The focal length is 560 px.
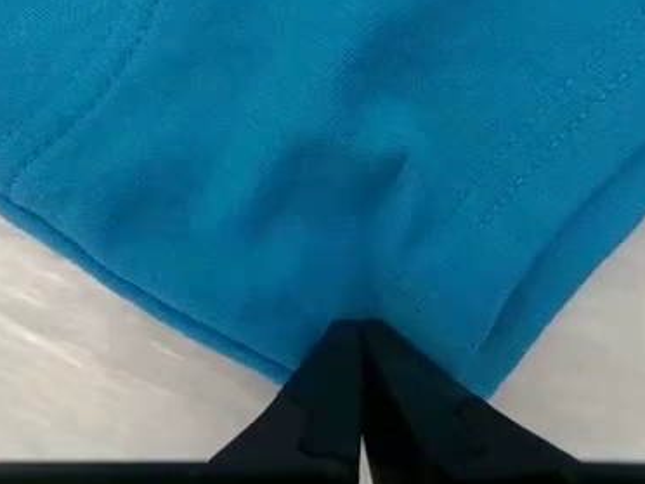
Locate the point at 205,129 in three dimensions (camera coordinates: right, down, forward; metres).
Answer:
(-0.023, -0.022, 0.111)

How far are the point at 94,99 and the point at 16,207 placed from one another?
0.029 metres

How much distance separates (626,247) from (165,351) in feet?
0.323

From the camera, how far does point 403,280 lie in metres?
0.110

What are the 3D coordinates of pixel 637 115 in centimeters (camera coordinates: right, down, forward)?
(5.9, -2.4, 10.8)

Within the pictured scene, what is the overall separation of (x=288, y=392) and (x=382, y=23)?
71 mm

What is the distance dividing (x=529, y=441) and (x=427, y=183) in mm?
58

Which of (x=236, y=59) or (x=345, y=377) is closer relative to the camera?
(x=345, y=377)

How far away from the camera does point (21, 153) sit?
0.110m

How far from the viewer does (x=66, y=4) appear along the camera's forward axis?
0.110 metres

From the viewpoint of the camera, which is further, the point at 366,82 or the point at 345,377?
the point at 366,82

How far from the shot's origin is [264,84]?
0.110 metres

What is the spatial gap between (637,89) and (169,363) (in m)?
0.109

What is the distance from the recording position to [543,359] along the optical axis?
117 mm

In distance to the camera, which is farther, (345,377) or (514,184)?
(514,184)

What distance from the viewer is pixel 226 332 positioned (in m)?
0.114

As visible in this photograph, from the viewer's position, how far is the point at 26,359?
122 millimetres

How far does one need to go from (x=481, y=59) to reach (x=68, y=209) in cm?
8.6

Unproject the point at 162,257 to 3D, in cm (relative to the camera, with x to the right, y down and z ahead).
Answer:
(-3.2, 0.3, 11.2)

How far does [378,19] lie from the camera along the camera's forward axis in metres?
0.107

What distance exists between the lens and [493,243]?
10.9cm
